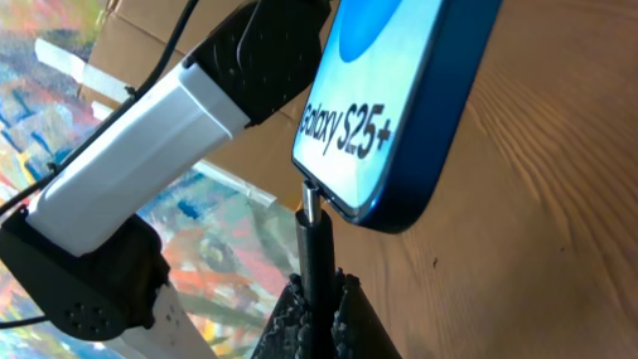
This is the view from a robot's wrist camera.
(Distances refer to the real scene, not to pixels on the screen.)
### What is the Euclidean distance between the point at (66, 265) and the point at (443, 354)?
376 mm

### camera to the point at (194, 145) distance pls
252 mm

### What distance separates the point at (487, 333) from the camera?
414 mm

